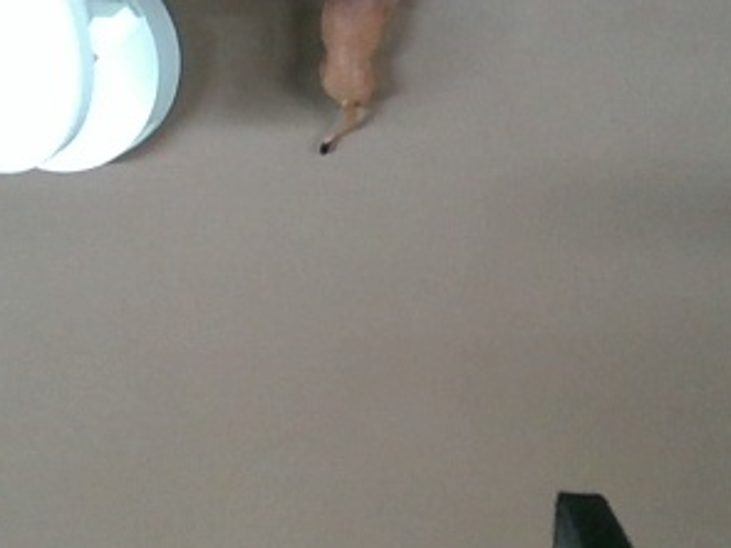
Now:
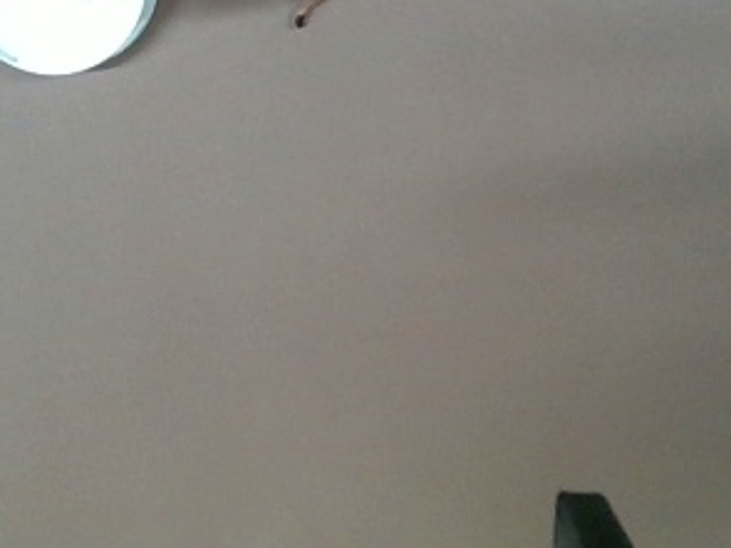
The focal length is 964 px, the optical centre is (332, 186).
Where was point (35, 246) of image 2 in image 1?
[17, 332]
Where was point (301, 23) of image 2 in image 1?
[325, 150]
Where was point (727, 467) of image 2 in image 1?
out of view
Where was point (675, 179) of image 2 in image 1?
[726, 384]
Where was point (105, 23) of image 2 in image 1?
[108, 125]
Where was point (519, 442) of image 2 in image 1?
out of view
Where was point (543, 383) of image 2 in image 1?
out of view
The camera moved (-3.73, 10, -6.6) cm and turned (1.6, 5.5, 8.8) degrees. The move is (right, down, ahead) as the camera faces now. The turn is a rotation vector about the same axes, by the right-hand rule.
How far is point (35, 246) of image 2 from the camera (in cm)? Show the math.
In image 1: (17, 332)
Lens distortion: small
Without the rotation = (17, 332) rotated by (-1.6, -5.5, -8.8) degrees = (-61, 421)
Disparity in y = 421 - 246 = 175 px
Pixels from centre = 421 - 186 = 235 px
Depth = (focal length * move down - pixels from centre * move ahead) / disparity = (964 * 10 - 235 * (-6.6)) / 175 = (9640 - (-1551)) / 175 = 11191 / 175 = 63.9 cm
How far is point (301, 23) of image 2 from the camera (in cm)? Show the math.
In image 1: (325, 150)
Lens distortion: small
Without the rotation = (325, 150) rotated by (-1.6, -5.5, -8.8) degrees = (229, 185)
Disparity in y = 185 - 23 = 162 px
Pixels from centre = 185 - 186 = -1 px
Depth = (focal length * move down - pixels from centre * move ahead) / disparity = (964 * 10 - (-1) * (-6.6)) / 162 = (9640 - 6.6) / 162 = 9633.4 / 162 = 59.5 cm
